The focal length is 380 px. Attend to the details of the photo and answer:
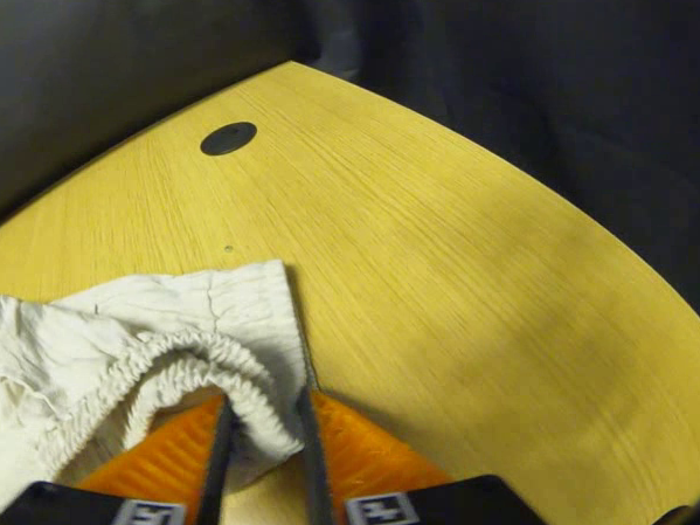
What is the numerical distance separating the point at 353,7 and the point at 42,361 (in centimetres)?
57.0

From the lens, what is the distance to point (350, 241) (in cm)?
21.1

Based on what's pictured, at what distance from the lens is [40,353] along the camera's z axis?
0.14 m

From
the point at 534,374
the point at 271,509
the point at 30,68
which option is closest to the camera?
the point at 271,509

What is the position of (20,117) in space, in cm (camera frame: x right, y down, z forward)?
(-34.3, -18.0, 25.6)

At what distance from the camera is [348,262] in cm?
20.1

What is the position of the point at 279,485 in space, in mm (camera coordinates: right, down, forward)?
(-22, 103, 126)

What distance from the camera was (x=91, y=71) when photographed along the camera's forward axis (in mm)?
280

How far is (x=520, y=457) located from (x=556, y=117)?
0.51m

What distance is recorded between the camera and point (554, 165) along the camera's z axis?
1.683 ft

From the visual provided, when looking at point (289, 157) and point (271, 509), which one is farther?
point (289, 157)

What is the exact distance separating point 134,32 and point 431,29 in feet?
1.41

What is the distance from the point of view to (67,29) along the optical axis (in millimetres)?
228

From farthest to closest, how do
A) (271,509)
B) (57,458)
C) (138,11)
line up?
(138,11) → (271,509) → (57,458)

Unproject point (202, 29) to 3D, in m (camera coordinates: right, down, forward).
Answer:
(-0.150, -0.303, 0.326)

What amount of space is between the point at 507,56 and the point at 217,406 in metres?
0.57

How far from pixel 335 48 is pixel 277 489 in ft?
1.80

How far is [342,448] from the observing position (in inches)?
3.79

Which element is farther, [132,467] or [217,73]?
[217,73]

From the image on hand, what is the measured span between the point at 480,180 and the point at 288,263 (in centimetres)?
13.5

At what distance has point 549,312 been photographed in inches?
6.40

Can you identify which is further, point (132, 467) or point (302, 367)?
point (302, 367)

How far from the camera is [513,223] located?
0.20 m
